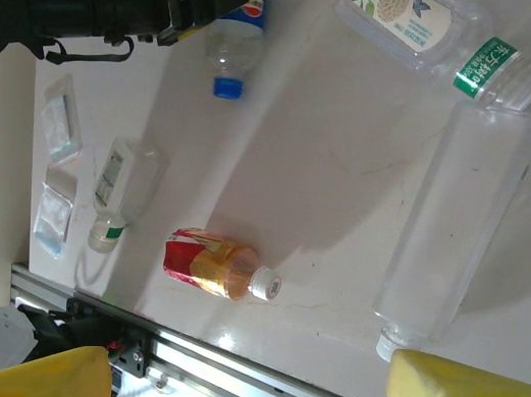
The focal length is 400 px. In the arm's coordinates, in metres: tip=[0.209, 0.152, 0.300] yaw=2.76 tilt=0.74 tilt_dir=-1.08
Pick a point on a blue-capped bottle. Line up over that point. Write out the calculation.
Blue-capped bottle: at (235, 38)
Where the gripper would land: (437, 267)
Offset right in the picture ~ -0.192 m
Offset up in the picture ~ 0.219 m
Picture right, in the arm's axes = (cos(yaw), sin(yaw)) = (cos(2.76), sin(2.76)) = (-0.928, 0.372)
Picture up, in the arm's axes = (-sin(yaw), cos(yaw)) = (-0.372, -0.928)
Move = offset right * picture right + offset up * picture up = -0.192 * (-0.928, 0.372) + 0.219 * (-0.372, -0.928) = (0.097, -0.275) m
Target = tip + move = (0.209, 0.152) + (0.097, -0.275) = (0.306, -0.123) m
Distance to move = sqrt(0.097**2 + (-0.275)**2) = 0.292 m
Lined up before moving (within 0.02 m)? 0.292 >= 0.02, so no
